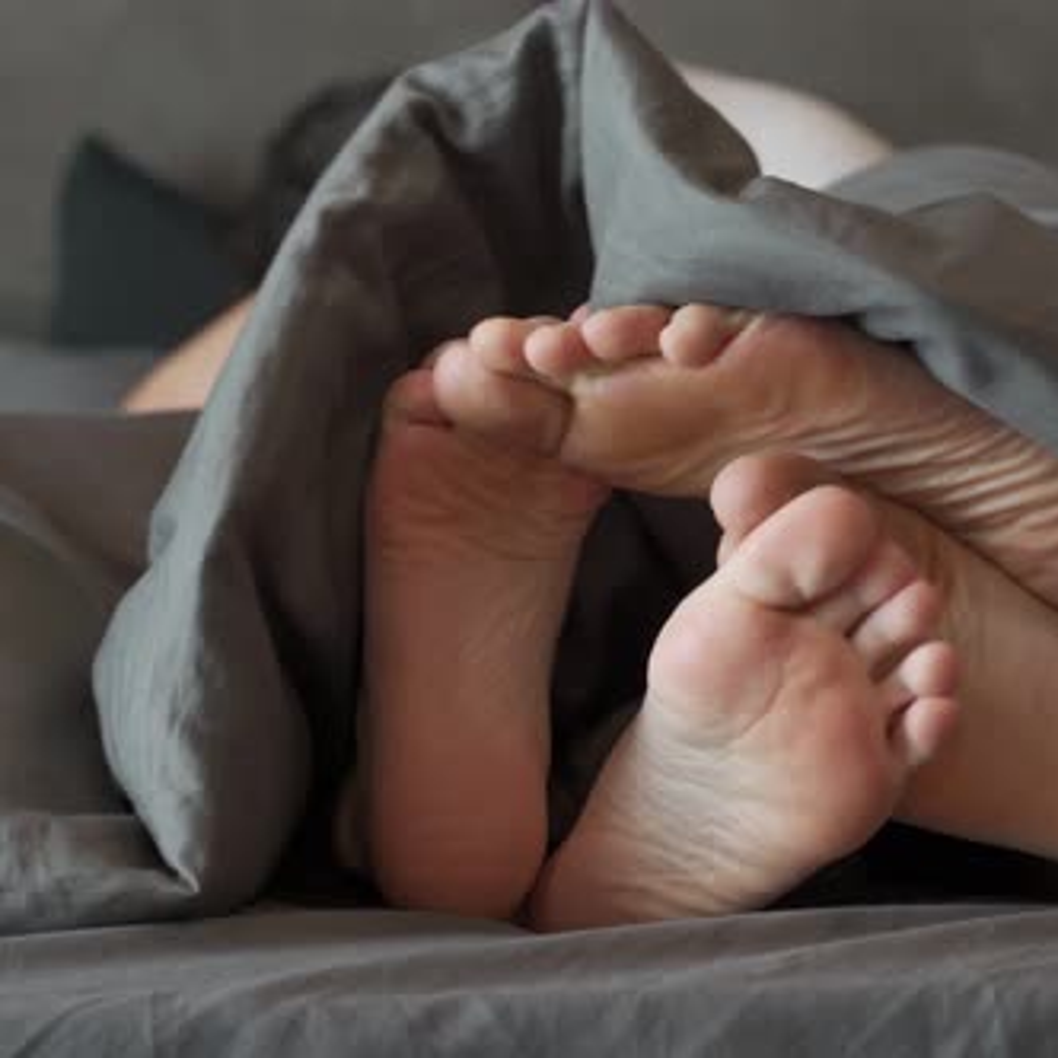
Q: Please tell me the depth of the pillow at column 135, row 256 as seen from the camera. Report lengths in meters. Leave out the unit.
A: 2.6
